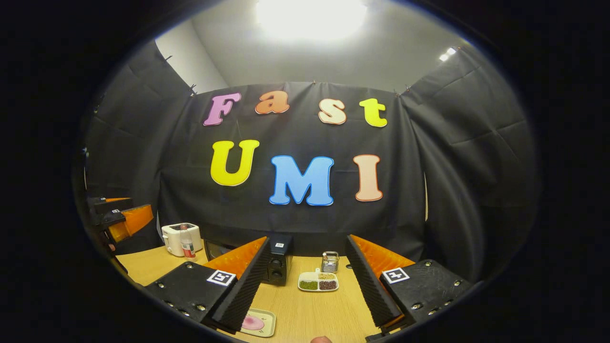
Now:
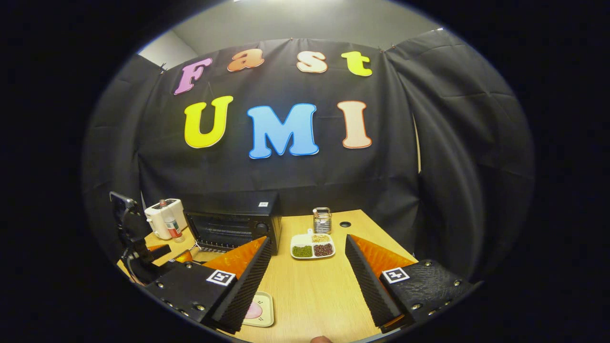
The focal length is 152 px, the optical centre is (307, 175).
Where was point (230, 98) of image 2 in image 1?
[257, 143]
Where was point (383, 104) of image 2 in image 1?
[395, 156]
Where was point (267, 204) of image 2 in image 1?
[282, 245]
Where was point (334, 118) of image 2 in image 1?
[350, 172]
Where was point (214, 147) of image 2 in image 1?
[237, 187]
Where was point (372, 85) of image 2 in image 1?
[387, 136]
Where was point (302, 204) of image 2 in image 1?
[313, 248]
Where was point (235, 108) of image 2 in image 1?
[260, 154]
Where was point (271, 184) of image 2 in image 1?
[287, 228]
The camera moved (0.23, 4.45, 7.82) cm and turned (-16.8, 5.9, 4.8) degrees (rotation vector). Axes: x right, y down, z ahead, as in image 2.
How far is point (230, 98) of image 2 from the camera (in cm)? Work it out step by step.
Match in image 1: (257, 143)
Lens distortion: too large to triangulate
Depth by eye ≈ 61.2 cm
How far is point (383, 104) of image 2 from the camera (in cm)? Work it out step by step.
Match in image 1: (395, 156)
Lens distortion: too large to triangulate
Depth by eye ≈ 66.7 cm
